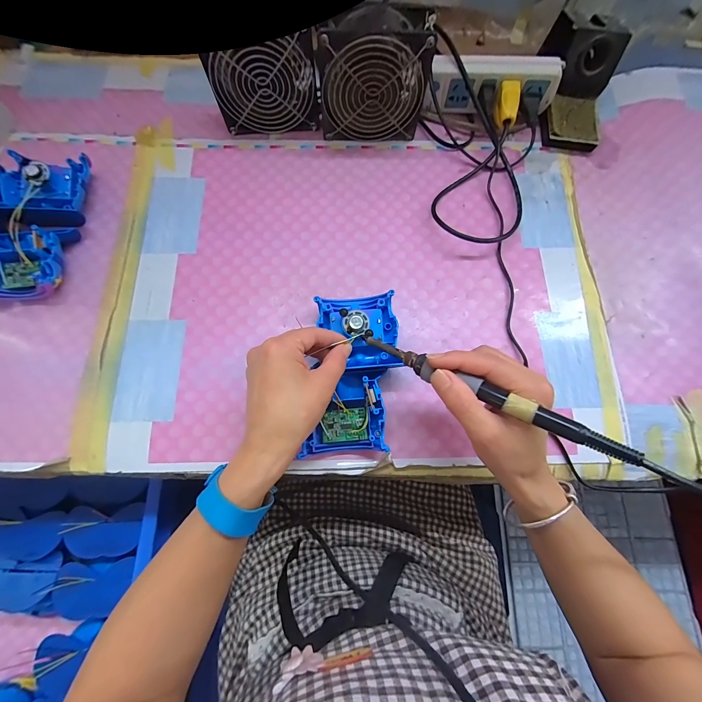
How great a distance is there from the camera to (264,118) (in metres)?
0.40

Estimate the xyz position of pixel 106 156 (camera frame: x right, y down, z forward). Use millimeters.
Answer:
(-316, -250, 407)

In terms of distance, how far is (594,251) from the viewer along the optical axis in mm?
384

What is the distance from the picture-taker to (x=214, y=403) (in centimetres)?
32.6

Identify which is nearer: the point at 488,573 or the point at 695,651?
the point at 695,651

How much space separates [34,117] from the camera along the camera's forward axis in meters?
0.42

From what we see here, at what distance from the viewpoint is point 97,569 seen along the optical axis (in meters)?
0.40

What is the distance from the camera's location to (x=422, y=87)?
0.36 meters

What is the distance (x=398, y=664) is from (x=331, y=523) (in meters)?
0.23

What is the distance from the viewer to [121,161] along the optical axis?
40.7cm

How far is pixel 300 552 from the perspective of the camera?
1.383ft

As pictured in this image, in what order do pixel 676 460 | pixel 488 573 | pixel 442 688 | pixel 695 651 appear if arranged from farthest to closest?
pixel 488 573
pixel 676 460
pixel 695 651
pixel 442 688

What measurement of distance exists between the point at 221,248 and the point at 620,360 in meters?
0.47

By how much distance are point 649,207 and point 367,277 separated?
37.7cm

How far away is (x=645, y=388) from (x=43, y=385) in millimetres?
636

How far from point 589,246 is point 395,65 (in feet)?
1.00

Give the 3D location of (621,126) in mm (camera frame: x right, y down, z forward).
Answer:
(369, -306, 430)

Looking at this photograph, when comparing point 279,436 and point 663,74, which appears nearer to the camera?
point 279,436

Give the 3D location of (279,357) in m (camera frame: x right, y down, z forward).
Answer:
(-0.054, 0.005, 0.237)

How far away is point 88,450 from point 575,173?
65.3 centimetres

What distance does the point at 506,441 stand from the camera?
0.723ft

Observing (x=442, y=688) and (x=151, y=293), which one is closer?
(x=442, y=688)

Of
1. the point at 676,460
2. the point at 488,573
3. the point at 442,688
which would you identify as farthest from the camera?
the point at 488,573
